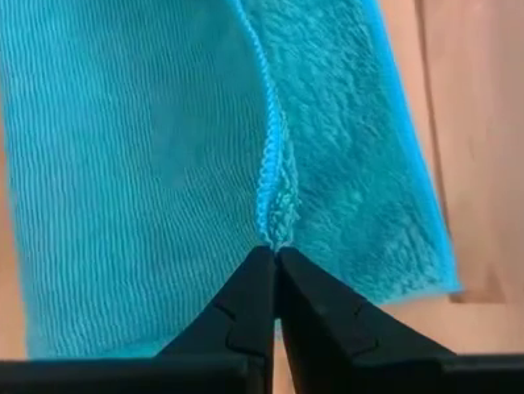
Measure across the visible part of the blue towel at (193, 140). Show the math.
Actual span ≈ 16.2 cm
Edge pixels: (9, 163), (409, 115)
Span in the image = √((409 - 9)² + (163 - 115)²) = 403 px
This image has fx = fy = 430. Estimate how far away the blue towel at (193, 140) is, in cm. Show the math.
Distance = focal length · actual span / span in the image = 430 · 16.2 / 403 = 17.3 cm
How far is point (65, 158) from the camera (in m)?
0.177
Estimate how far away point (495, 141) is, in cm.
15.1
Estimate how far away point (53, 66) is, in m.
0.186
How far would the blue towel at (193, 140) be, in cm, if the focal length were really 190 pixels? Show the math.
Distance = focal length · actual span / span in the image = 190 · 16.2 / 403 = 7.6 cm
